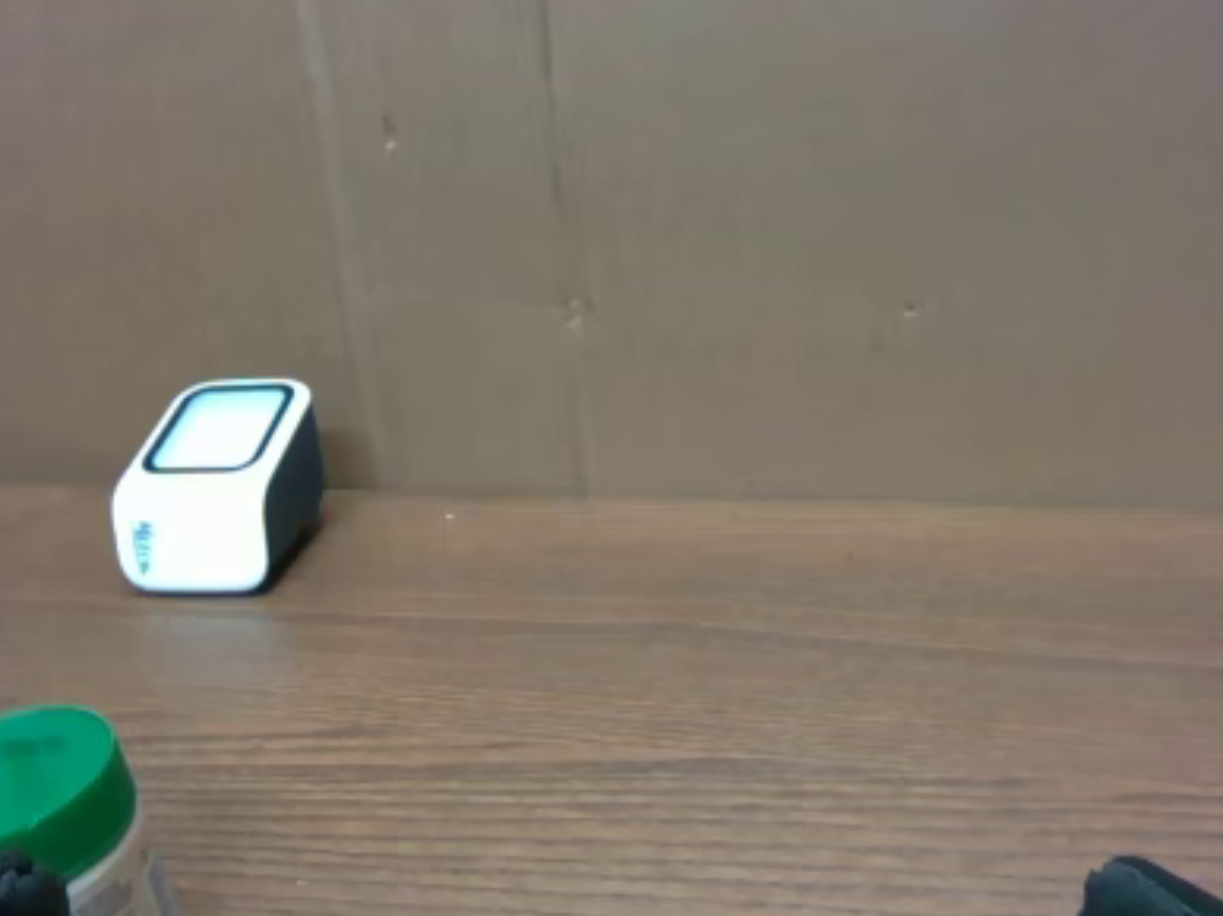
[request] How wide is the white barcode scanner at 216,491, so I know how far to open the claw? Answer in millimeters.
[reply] 111 mm
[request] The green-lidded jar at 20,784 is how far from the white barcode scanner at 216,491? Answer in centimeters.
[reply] 28.1 cm
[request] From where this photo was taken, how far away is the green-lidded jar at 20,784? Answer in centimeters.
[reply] 28.7 cm
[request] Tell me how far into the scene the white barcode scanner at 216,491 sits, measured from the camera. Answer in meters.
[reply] 0.549 m
